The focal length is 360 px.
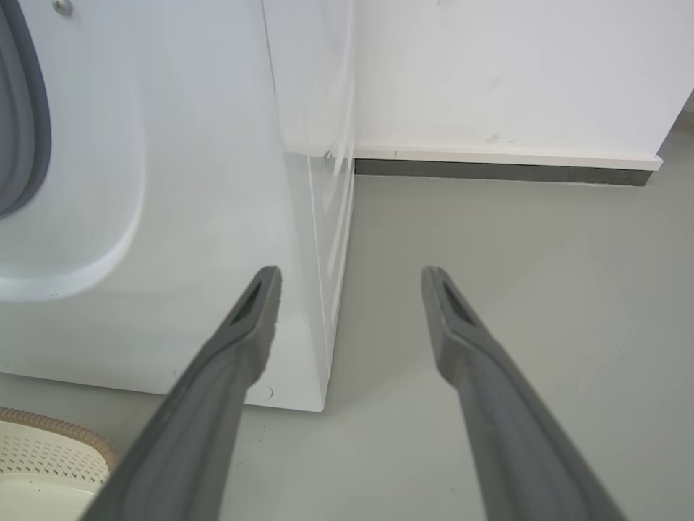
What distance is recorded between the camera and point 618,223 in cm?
71.9

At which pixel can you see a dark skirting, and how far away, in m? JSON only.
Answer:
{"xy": [498, 170], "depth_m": 0.818}

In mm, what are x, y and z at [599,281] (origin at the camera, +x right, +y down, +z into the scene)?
(443, 36, 619)

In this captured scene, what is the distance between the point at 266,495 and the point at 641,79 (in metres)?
0.928

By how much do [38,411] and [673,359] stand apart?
91.2cm

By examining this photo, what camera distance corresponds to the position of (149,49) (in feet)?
0.503

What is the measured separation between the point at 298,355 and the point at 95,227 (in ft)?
0.664

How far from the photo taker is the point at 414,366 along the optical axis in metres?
0.521

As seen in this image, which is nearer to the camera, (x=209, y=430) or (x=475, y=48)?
(x=209, y=430)

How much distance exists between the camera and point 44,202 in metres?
0.257

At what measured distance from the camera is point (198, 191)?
0.685 feet

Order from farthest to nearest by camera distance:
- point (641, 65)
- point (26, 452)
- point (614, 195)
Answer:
point (614, 195) → point (641, 65) → point (26, 452)

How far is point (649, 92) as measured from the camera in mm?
664

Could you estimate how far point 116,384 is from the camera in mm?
457

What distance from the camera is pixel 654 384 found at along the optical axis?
1.596ft

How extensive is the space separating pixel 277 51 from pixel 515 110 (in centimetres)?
70.6

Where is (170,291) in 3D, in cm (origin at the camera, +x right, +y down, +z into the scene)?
(-14.2, 2.5, 28.5)

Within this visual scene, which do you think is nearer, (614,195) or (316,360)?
(316,360)
